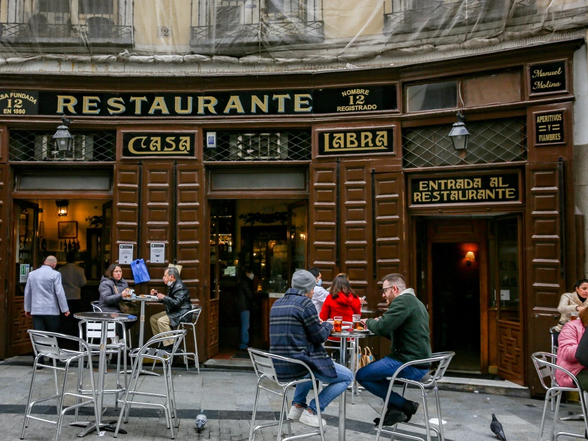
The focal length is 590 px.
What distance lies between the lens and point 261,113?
979 cm

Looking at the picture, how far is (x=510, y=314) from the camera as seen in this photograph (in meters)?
9.28

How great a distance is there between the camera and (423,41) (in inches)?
374

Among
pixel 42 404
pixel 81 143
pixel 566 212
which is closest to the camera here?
pixel 42 404

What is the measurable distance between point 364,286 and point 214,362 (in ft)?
9.02

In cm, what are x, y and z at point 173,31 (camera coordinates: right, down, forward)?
(-205, -321, 993)

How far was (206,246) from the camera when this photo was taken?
32.0ft

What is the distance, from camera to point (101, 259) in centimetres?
1335

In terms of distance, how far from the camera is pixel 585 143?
27.9ft

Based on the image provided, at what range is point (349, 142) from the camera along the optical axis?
9.56m

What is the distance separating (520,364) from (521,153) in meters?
3.08

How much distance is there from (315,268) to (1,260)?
5220mm

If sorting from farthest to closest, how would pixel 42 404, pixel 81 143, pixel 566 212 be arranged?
pixel 81 143 > pixel 566 212 > pixel 42 404

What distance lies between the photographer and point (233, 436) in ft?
19.4

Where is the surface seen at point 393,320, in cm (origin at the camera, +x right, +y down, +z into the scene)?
(89, 90, 538)

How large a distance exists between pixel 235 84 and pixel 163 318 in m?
4.02

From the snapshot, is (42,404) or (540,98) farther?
(540,98)

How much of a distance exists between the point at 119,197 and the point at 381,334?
577 cm

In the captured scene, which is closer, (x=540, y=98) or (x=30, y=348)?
(x=540, y=98)

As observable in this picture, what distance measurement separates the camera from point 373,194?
9.42 meters

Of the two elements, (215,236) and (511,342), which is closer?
(511,342)

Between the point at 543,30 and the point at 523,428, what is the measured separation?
5.54 m

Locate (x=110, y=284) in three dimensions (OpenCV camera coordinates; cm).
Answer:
(-278, 98, 879)
